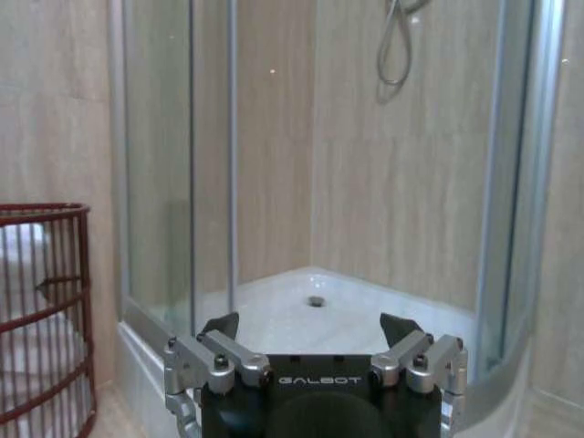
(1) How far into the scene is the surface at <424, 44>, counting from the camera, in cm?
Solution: 107.4 cm.
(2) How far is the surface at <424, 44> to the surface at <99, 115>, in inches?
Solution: 42.1 in.
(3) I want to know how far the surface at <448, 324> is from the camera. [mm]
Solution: 969 mm.
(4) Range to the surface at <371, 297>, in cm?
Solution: 117.9 cm.
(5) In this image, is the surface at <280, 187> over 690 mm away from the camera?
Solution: Yes.
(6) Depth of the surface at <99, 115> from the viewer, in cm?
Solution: 78.8 cm.
